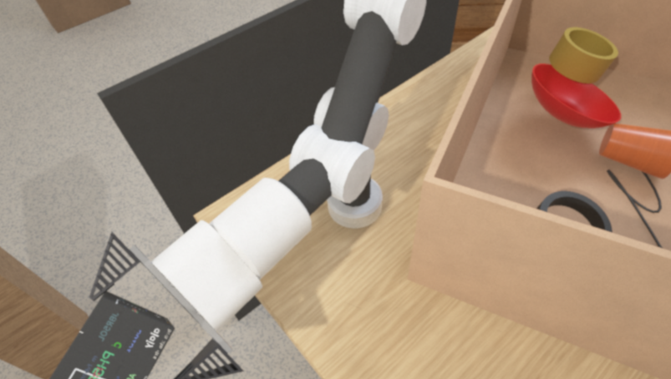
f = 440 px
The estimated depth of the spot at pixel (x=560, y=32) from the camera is 85 cm.
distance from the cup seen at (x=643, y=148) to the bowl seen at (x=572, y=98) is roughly 15 cm
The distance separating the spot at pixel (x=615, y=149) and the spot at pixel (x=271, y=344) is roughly 116 cm.
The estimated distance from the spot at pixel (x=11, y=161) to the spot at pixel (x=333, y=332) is 212 cm.
